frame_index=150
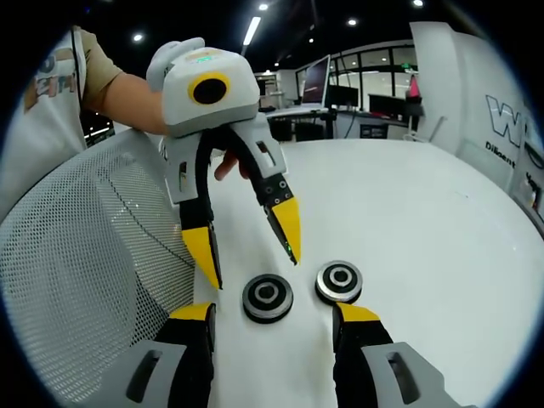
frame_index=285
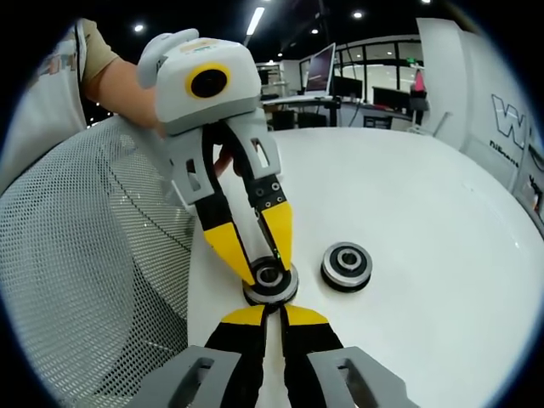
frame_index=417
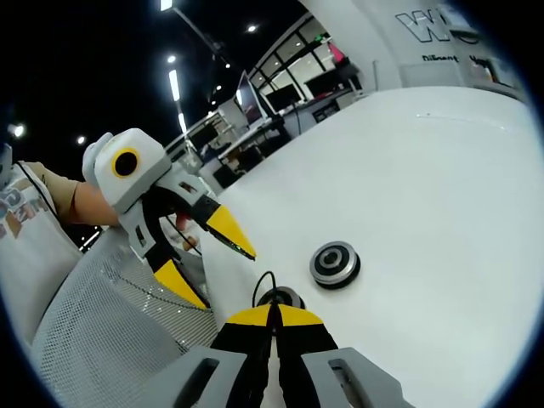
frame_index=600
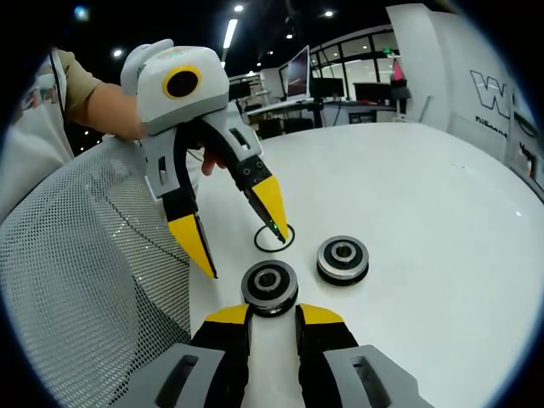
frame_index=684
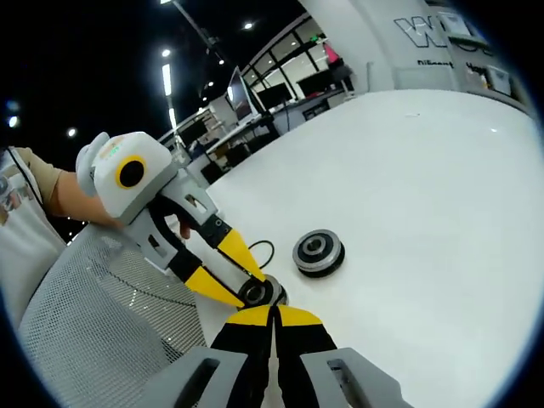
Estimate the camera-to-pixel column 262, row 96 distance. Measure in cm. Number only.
210.4
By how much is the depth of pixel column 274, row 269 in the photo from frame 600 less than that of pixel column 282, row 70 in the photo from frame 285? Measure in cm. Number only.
331.0
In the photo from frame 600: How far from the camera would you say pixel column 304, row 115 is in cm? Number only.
217.1
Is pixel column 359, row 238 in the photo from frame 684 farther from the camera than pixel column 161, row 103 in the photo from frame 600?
Yep.
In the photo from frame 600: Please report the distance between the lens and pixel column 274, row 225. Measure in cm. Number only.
13.2
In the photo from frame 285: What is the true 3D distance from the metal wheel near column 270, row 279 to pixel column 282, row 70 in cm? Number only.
498.7
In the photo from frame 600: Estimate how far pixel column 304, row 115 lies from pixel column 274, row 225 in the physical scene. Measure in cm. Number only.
250.2
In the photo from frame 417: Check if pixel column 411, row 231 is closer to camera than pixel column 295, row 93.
Yep.
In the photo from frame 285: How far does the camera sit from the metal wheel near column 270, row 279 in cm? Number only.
12.6
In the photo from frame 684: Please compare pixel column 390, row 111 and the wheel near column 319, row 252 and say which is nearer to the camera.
wheel near column 319, row 252
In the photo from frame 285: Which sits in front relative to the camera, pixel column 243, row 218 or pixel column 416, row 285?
pixel column 416, row 285
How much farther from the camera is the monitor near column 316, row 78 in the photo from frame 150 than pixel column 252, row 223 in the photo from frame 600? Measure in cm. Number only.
39.2
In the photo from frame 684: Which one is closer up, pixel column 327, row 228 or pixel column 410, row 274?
pixel column 410, row 274
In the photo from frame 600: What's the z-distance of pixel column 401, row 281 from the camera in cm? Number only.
11.4
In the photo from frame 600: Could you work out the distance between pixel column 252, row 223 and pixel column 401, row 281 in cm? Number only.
16.9
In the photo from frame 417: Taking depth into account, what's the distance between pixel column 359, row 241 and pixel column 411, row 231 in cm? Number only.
5.5
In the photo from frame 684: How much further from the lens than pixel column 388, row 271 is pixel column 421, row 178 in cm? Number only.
4.5
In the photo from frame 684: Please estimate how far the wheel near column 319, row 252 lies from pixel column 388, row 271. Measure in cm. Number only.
5.8
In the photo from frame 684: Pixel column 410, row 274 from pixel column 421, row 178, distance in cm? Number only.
12.9
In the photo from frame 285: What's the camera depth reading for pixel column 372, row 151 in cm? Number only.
37.0
